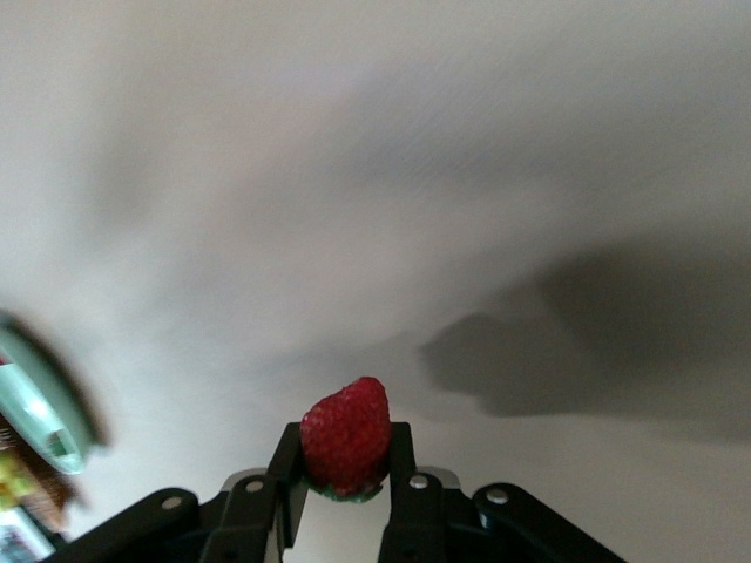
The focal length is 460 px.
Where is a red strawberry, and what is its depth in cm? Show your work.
Position in the image: (345, 431)
Opposite edges: (340, 391), (354, 495)
Apparent size = sqrt((354 - 340)**2 + (495 - 391)**2) = 105 px
Physical size ~ 3.0 cm
Depth = focal length * physical size / apparent size = 460 * 3.0 / 105 = 13.1 cm
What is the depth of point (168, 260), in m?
0.24
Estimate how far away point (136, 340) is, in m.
0.31
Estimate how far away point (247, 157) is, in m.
0.17
